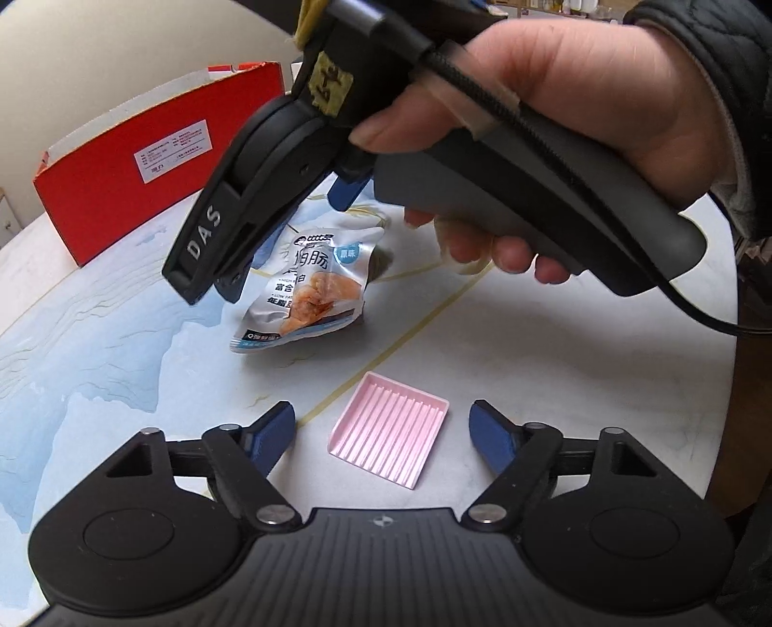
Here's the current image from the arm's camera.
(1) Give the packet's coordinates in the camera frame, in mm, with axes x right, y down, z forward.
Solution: [-36, -14, 196]
